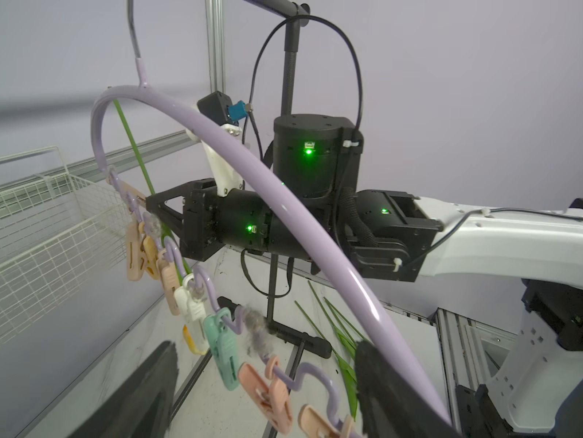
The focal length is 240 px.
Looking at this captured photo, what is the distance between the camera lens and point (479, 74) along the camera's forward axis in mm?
496

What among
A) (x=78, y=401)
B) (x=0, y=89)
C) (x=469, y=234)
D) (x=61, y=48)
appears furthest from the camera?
(x=78, y=401)

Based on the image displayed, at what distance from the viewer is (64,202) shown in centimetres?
38.0

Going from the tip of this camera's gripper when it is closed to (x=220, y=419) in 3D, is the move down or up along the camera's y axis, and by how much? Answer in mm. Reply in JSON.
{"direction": "down", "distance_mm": 312}

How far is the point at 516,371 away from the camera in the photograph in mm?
363

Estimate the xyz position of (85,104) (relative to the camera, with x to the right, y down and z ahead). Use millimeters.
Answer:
(-351, -182, 382)

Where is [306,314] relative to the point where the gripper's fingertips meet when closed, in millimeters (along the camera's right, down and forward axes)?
(48, 197, 596)

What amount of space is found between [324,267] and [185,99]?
25.41 inches

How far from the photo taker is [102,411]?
0.06 meters

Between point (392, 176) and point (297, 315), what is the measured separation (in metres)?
0.42

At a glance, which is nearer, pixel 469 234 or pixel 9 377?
pixel 469 234

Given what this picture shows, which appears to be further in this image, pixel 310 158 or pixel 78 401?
pixel 78 401

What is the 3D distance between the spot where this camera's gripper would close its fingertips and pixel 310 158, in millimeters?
134

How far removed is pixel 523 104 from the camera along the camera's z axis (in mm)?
498

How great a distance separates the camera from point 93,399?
1.490ft

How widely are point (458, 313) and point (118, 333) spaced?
915mm

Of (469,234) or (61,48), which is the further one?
(61,48)

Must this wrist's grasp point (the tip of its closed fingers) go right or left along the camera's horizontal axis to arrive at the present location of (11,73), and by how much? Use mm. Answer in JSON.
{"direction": "left", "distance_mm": 365}

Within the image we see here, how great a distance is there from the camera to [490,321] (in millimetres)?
727

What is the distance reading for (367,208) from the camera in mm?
235

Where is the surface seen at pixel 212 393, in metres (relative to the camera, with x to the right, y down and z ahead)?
(-0.166, 0.338, 0.498)

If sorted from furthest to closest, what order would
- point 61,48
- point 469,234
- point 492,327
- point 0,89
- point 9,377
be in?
1. point 492,327
2. point 9,377
3. point 61,48
4. point 0,89
5. point 469,234

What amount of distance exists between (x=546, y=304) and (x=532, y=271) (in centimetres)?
9.9

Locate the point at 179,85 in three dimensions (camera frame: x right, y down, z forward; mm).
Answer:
(-272, -301, 565)

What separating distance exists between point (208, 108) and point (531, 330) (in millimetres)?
454

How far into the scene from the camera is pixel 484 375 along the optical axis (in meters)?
0.61

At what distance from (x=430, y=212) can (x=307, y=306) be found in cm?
53.1
